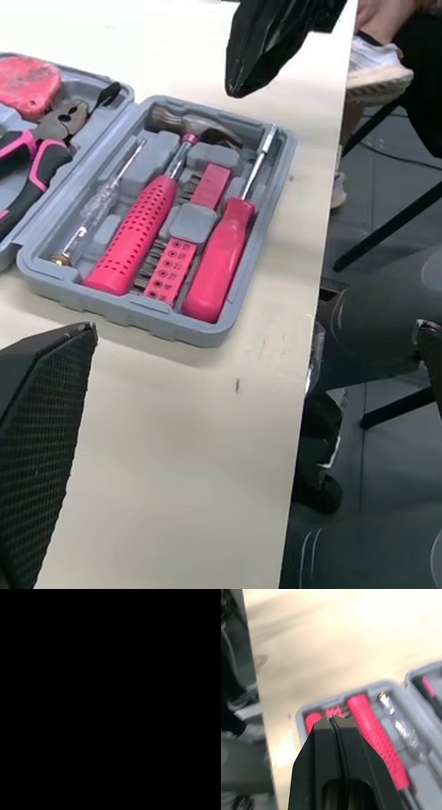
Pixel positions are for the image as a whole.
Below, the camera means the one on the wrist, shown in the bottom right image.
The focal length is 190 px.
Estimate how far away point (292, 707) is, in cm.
24.8
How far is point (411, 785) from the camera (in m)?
0.154
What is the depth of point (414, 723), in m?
0.182
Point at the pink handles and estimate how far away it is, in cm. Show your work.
Pixel: (373, 728)
Endpoints: (354, 696), (403, 787)
Size in the image = sqrt((403 - 354)**2 + (787 - 696)**2) = 103 px
True size ~ 9.9 cm
Distance = focal length * true size / size in the image = 190 * 9.9 / 103 = 18.3 cm
